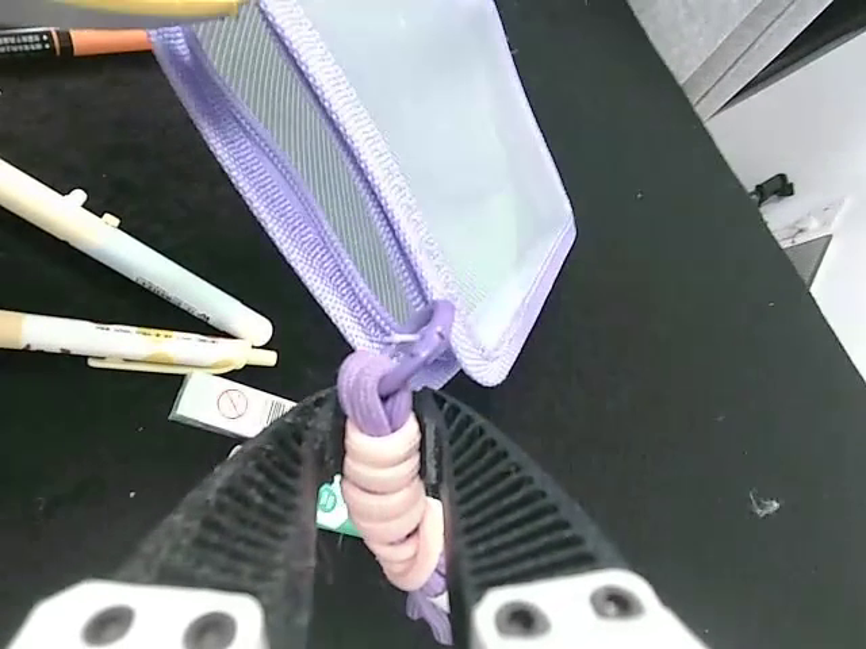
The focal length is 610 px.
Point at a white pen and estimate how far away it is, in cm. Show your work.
Location: (112, 345)
Edge pixels: (134, 369), (139, 328)
Span in the image = √((139 - 134)² + (369 - 328)²) = 41 px
Physical span ≈ 1.4 cm
Distance from the camera = focal length · physical span / span in the image = 610 · 1.4 / 41 = 20.8 cm
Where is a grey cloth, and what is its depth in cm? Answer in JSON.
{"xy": [713, 43], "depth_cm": 43.0}
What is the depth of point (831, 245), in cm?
84.1
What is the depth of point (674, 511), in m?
0.30
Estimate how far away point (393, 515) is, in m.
0.12
